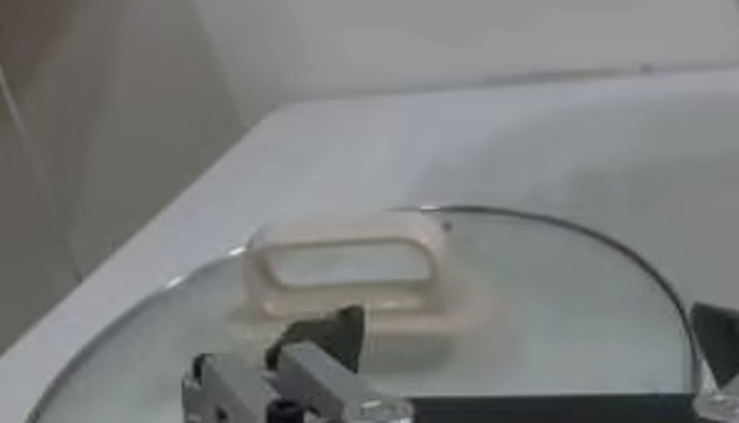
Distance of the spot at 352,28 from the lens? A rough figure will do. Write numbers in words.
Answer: Seventy-two centimetres
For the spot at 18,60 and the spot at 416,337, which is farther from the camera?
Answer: The spot at 18,60
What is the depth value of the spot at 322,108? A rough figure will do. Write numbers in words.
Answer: Seventy-three centimetres
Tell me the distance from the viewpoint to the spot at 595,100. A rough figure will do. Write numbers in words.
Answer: Sixty-two centimetres
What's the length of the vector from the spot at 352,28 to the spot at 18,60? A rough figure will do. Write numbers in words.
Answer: Thirty-four centimetres
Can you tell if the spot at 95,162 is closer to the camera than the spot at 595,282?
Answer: No
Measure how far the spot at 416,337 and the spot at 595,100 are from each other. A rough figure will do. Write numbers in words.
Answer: Thirty-two centimetres
